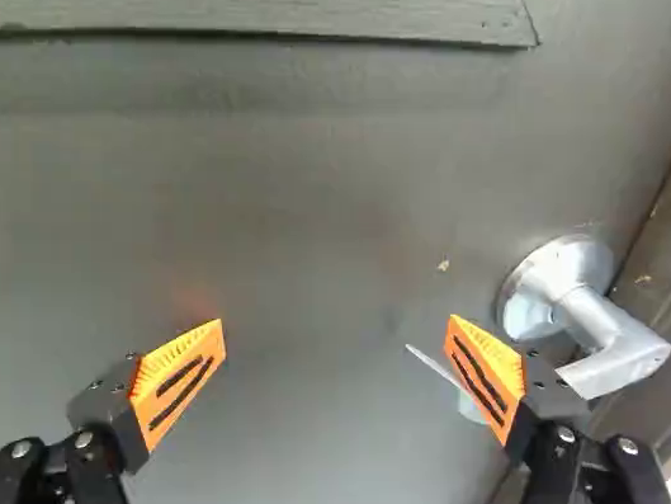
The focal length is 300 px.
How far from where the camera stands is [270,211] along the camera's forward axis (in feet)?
0.476

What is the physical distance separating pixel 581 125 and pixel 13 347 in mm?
315

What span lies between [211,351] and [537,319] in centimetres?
21.6

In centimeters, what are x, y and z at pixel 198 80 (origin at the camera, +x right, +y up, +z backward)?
(-5.2, 6.4, -11.5)

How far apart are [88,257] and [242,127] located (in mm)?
90

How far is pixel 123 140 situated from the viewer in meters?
0.117

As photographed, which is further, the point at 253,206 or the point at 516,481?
the point at 516,481

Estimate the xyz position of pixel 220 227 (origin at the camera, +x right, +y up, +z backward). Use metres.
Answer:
(-0.054, 0.011, -0.142)

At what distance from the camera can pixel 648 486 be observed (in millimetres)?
88

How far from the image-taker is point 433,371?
234 mm

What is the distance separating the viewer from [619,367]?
0.156 m

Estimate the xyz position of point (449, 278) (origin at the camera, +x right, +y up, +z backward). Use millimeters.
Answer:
(72, -17, -195)

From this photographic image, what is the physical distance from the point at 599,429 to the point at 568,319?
150 mm

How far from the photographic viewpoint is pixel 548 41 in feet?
0.467

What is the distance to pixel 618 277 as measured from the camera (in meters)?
0.233

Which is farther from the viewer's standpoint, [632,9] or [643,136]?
[643,136]

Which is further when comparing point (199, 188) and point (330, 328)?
point (330, 328)

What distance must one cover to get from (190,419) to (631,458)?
0.217 meters

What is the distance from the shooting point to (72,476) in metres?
0.090

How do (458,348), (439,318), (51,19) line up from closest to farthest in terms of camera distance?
(51,19) → (458,348) → (439,318)

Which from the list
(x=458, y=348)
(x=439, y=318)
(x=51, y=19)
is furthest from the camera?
(x=439, y=318)

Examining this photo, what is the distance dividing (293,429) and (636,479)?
19.1cm

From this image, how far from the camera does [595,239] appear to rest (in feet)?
0.688
